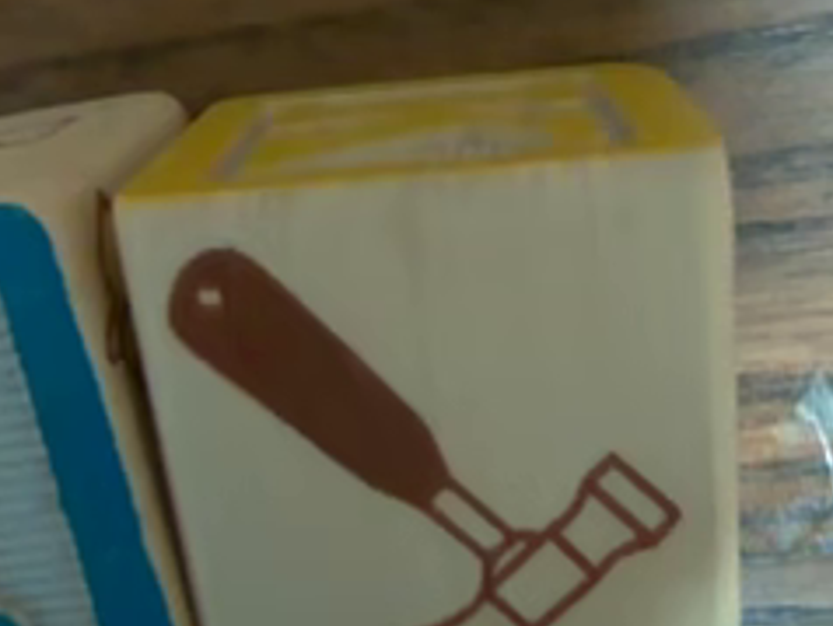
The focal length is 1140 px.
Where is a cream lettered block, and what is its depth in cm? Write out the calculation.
Position in the image: (432, 250)
Edges: (159, 416), (731, 364)
Span in pixels = √((731 − 159)² + (416 − 364)²) = 574 px
Real span ≈ 2.9 cm
Depth = focal length × real span ÷ span in pixels = 1140 × 2.9 ÷ 574 = 5.8 cm
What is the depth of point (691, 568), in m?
0.061
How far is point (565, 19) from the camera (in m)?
0.081
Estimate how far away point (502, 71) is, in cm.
8.2
